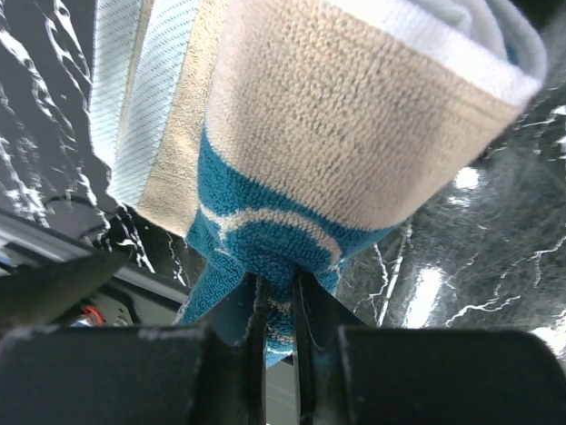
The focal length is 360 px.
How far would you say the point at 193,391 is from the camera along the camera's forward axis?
3.8 cm

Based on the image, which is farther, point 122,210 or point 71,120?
point 122,210

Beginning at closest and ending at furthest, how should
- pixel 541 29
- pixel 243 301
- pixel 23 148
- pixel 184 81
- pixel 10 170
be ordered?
pixel 243 301 → pixel 541 29 → pixel 184 81 → pixel 23 148 → pixel 10 170

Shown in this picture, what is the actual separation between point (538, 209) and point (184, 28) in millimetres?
163

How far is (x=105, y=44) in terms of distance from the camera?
0.177m

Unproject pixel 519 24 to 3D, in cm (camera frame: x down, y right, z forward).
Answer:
(-5.4, 6.8, 10.2)

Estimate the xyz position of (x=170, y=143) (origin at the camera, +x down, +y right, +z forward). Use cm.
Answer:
(-3.4, -5.6, 17.8)

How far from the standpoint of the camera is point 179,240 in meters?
0.267

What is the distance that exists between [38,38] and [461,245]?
272 millimetres

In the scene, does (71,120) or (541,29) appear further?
(71,120)

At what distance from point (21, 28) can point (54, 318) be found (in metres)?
0.183

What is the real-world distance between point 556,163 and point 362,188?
92mm

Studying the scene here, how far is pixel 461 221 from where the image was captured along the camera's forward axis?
0.161 meters

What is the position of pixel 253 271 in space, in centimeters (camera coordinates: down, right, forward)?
(2.0, -1.0, 12.0)

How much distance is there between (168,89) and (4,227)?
37.2 centimetres

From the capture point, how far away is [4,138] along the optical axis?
0.304 metres

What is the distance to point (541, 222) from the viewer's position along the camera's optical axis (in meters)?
0.146

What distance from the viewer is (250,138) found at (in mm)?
100

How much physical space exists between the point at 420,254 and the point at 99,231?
26.9 cm

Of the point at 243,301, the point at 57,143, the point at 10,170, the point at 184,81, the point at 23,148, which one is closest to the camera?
the point at 243,301

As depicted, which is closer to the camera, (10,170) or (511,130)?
(511,130)

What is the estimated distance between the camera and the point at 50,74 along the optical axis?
234mm

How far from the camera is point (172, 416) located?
0.033m
